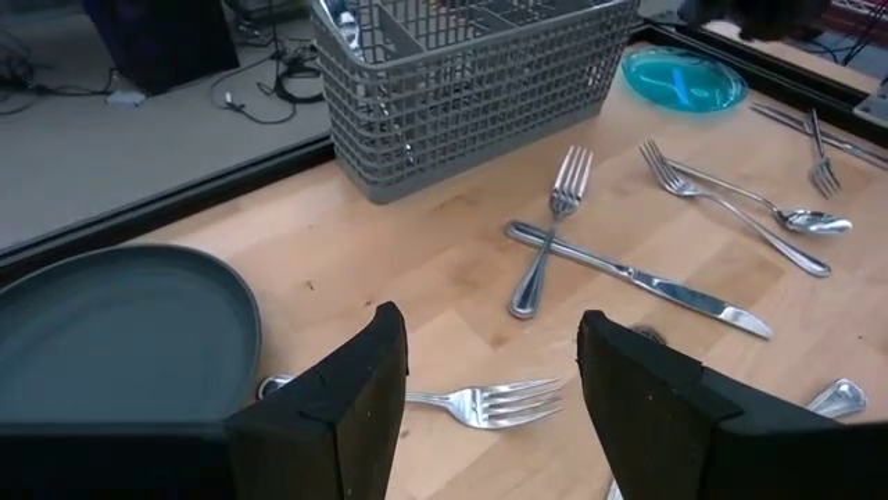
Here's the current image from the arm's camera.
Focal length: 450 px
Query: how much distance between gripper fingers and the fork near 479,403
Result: 188 mm
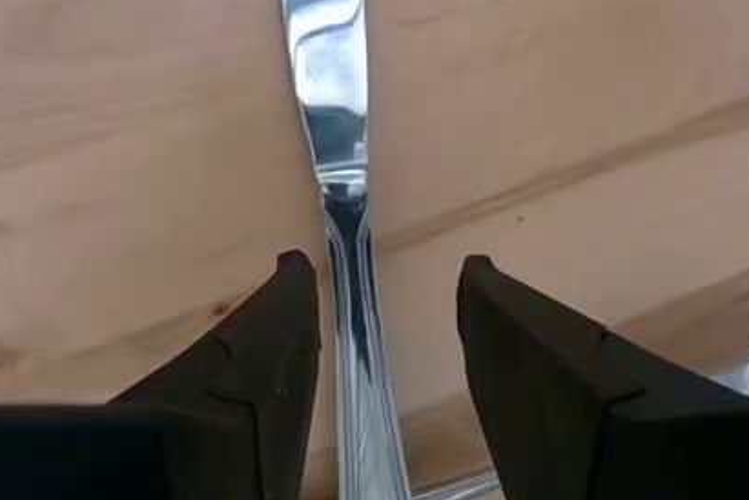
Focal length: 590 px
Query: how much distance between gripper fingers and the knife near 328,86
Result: 51 mm
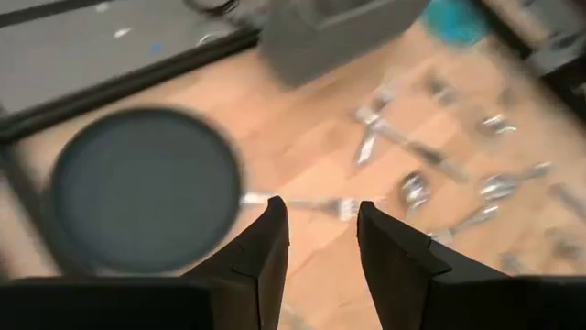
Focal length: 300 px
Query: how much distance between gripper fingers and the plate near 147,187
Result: 270 mm
